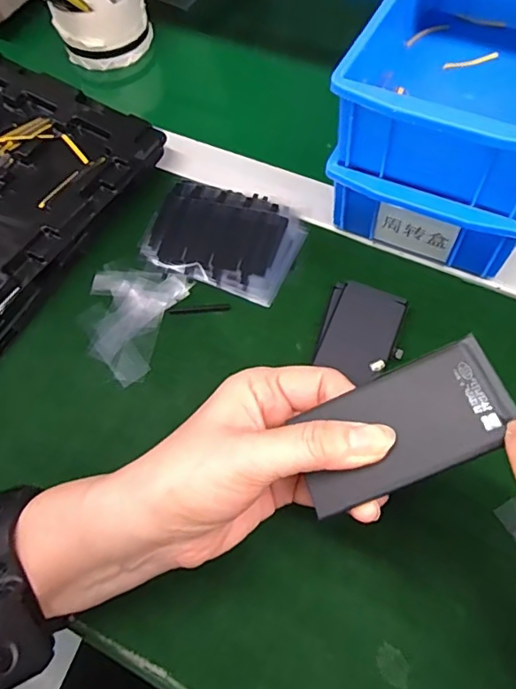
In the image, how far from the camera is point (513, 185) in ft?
0.93

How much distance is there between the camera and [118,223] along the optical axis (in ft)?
1.29

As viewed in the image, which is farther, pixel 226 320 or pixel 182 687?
pixel 226 320

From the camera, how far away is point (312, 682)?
0.27 meters

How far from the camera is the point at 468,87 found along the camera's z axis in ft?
1.18

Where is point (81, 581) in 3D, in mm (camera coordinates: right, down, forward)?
(-79, 106, 243)

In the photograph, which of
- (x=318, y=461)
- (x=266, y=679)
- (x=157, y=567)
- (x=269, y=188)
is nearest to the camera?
(x=318, y=461)

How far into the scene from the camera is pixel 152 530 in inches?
8.60

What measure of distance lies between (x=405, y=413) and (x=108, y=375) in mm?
206

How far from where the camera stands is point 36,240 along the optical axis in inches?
14.16

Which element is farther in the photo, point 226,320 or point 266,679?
point 226,320

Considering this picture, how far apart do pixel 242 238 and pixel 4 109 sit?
23.0 centimetres

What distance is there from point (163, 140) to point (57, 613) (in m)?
0.32

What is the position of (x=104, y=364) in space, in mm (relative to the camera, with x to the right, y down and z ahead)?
(-101, 13, 350)

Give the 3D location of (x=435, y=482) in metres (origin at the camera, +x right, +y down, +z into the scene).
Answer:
(0.100, 0.077, 0.300)

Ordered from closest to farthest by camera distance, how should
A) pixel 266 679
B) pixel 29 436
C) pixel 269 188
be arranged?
pixel 266 679, pixel 29 436, pixel 269 188

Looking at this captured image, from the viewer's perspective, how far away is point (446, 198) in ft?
1.03

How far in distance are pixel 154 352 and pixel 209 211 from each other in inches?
4.59

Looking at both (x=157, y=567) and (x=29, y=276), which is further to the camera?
(x=29, y=276)

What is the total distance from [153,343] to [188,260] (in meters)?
0.07

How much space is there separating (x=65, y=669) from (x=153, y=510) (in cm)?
47.9

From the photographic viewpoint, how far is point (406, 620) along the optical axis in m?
0.28

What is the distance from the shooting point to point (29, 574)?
23.6cm
